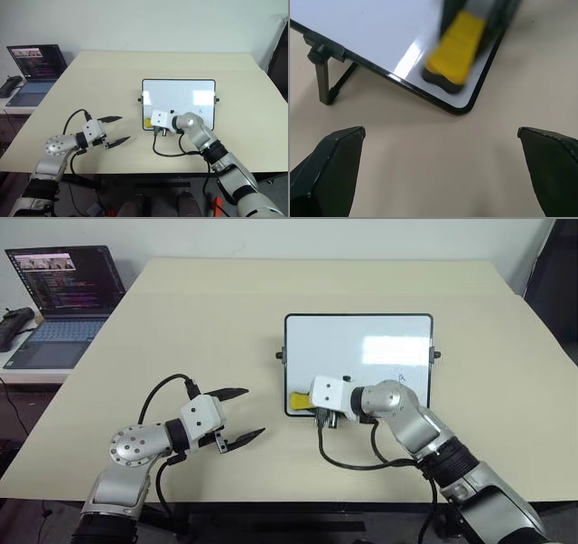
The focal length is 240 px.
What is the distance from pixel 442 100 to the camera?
18.0 cm

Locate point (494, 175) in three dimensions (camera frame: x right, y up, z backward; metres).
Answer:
(0.037, -0.040, -0.140)

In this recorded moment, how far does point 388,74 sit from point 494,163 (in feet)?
0.330

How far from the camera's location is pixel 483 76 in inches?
7.65

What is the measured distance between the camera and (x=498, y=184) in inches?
5.30

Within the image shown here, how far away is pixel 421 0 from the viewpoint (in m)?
0.216

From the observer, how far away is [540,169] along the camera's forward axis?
0.087 metres

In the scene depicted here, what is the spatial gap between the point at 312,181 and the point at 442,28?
0.152 meters

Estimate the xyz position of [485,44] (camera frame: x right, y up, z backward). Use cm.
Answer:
(4.3, 5.4, -20.0)

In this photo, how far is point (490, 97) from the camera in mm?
187

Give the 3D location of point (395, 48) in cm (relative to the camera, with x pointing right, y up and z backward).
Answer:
(-3.1, 4.8, -19.0)

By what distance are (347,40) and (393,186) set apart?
119 millimetres

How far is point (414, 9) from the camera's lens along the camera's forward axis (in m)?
0.210

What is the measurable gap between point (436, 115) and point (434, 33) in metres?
0.072

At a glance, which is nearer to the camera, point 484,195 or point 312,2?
point 484,195

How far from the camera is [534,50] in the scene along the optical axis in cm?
20.2

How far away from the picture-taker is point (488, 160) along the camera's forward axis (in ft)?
0.496

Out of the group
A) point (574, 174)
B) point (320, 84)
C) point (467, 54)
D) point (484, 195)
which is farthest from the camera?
point (320, 84)

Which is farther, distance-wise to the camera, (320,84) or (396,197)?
(320,84)

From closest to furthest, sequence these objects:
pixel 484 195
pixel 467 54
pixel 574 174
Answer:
pixel 574 174, pixel 484 195, pixel 467 54

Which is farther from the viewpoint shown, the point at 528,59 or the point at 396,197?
the point at 528,59

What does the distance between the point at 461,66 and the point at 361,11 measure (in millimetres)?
100

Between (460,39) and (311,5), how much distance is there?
0.125 meters
